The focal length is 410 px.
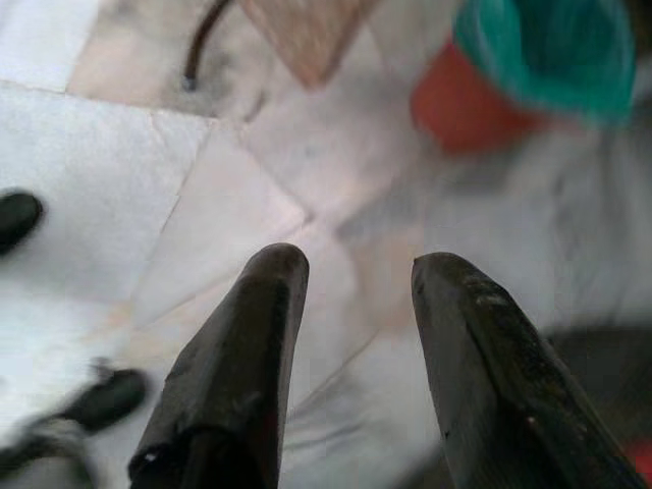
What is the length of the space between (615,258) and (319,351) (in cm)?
68.5

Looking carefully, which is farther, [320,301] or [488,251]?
[488,251]

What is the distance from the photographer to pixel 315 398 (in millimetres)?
697

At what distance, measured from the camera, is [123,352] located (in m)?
0.634

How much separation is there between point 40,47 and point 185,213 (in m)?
0.357

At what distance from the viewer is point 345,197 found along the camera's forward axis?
75.7cm

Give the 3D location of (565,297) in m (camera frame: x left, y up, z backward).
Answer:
(-0.501, -0.111, -0.851)

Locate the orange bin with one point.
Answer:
[531,71]

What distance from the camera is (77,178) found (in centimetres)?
65.0

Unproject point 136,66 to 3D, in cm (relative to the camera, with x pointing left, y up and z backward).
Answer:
(32.3, 30.3, -69.0)

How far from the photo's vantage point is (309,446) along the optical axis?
686 millimetres

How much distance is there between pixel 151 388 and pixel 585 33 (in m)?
0.878

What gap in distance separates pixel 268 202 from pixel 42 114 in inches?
15.12

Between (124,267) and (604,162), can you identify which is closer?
(124,267)

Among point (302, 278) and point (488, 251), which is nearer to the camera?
point (302, 278)

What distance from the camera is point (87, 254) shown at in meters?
0.640

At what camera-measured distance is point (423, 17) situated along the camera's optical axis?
874 mm

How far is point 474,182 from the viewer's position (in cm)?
84.3
